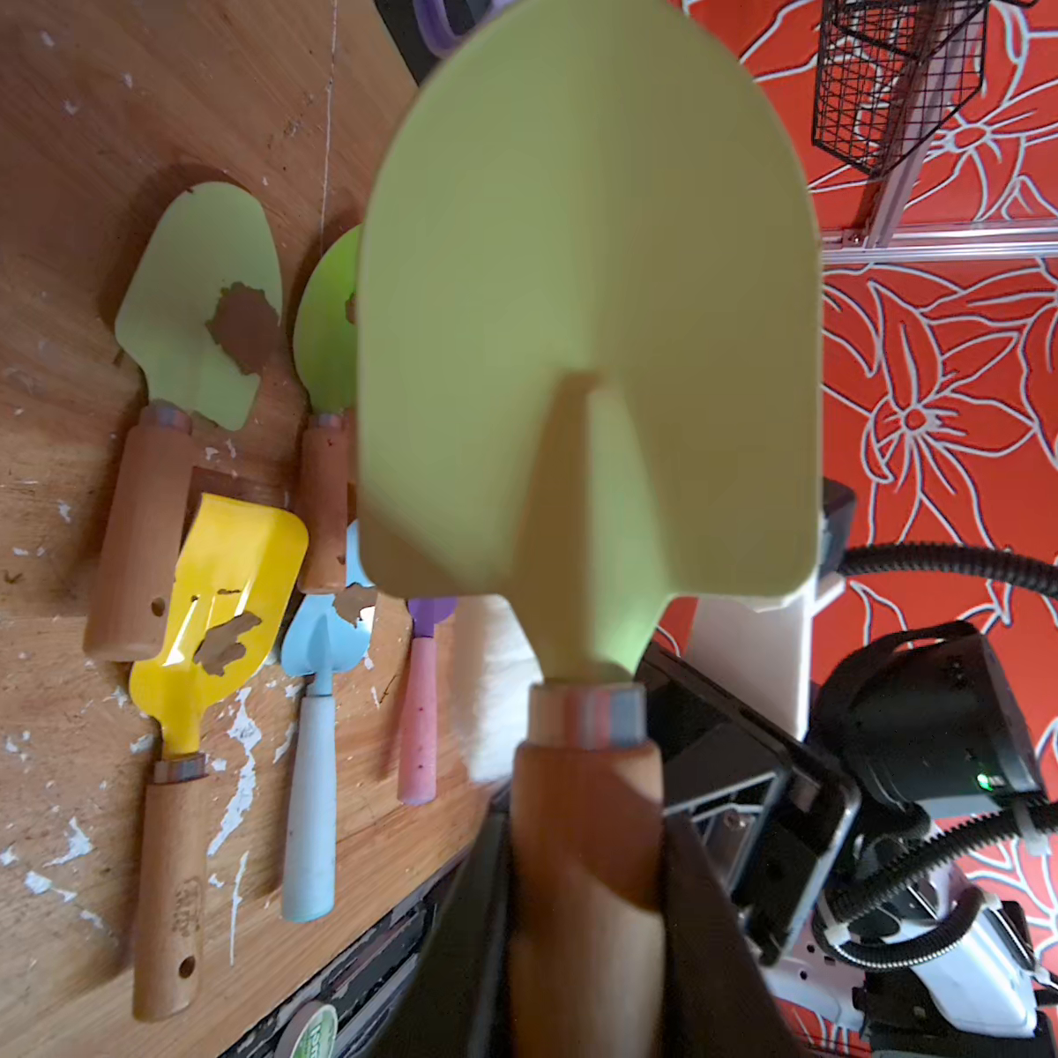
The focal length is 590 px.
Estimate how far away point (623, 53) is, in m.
0.079
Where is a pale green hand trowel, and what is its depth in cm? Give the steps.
Position in the image: (588, 277)
Edges: (363, 528), (815, 528)
Span in the image = 815 - 363 = 452 px
True span ≈ 6.3 cm
Depth = focal length * true span / span in the image = 590 * 6.3 / 452 = 8.2 cm
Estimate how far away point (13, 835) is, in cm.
20.0
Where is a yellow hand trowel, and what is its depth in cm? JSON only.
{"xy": [235, 575], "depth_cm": 26.6}
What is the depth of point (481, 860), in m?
0.083
